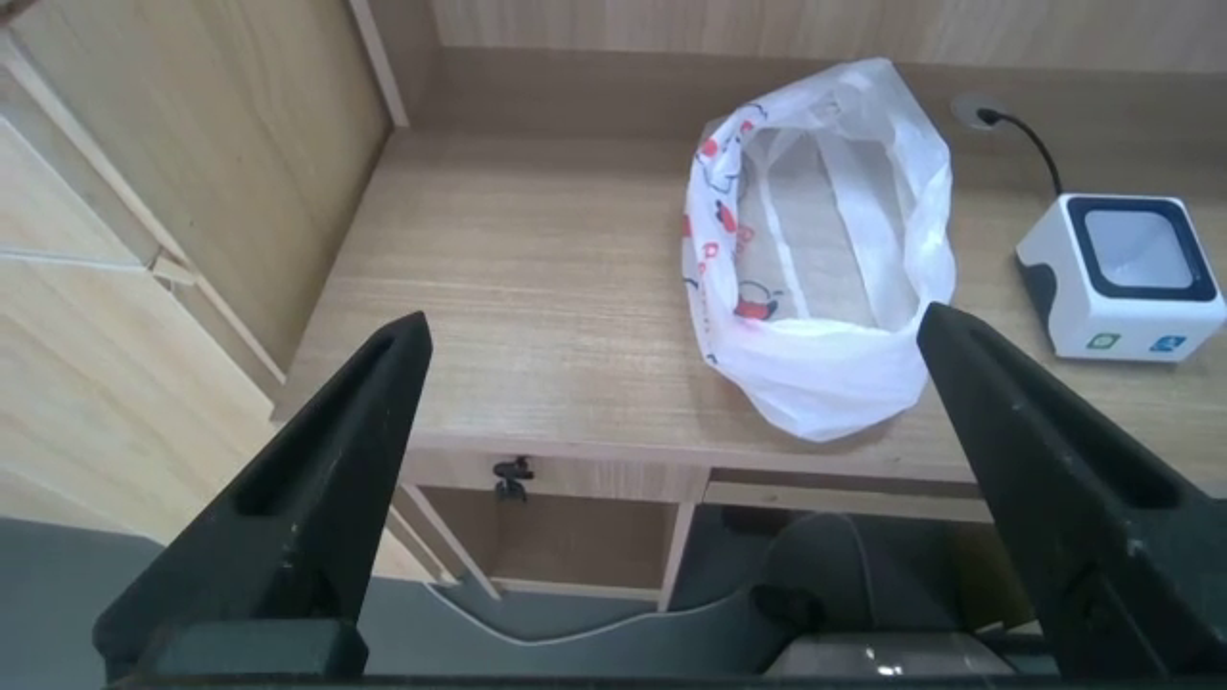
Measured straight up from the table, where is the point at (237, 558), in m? 0.319
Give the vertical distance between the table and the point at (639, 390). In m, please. 0.000
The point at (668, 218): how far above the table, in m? 0.000
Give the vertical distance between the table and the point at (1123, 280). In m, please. 0.059
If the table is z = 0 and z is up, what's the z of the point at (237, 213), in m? 0.084
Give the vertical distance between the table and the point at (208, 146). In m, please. 0.132
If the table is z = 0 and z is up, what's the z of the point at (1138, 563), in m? 0.321
